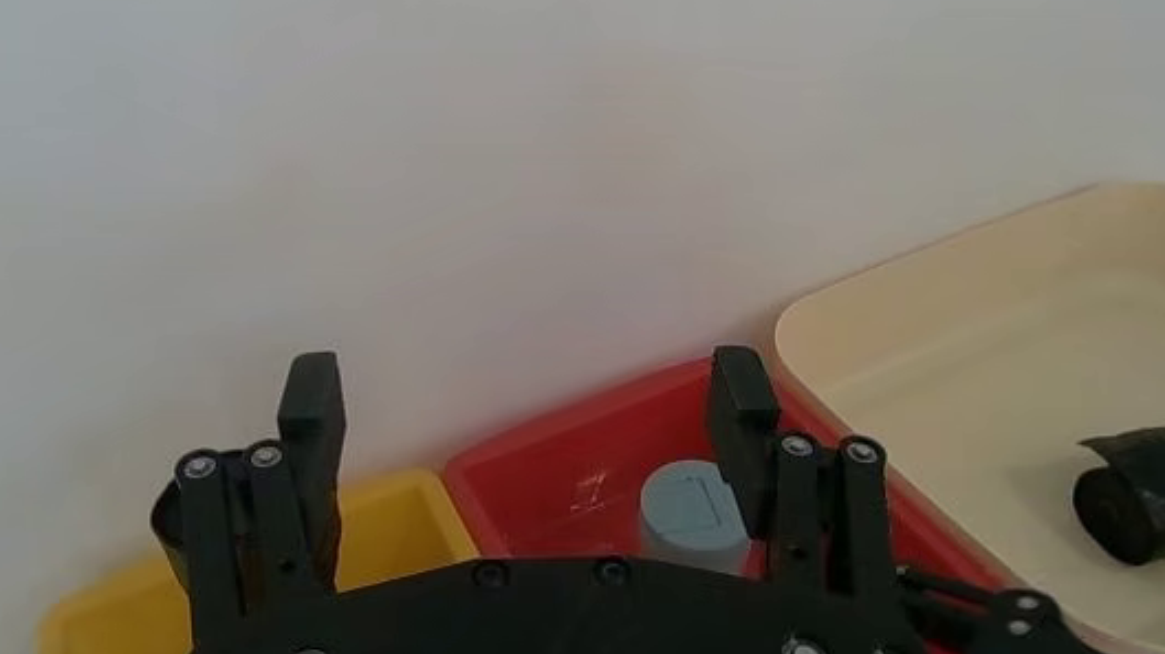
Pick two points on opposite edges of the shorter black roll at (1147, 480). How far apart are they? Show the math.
Real span: about 7.2 cm
Opposite edges: (1147, 428), (1147, 562)
Span in the image = 562 - 428 = 134 px
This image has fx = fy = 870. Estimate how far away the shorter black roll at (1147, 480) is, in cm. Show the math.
Depth = focal length * real span / span in the image = 870 * 7.2 / 134 = 46.7 cm
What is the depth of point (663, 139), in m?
0.41
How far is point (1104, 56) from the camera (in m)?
0.51
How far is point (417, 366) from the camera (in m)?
0.42
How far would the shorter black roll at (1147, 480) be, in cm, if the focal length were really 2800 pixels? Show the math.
Depth = focal length * real span / span in the image = 2800 * 7.2 / 134 = 150.4 cm
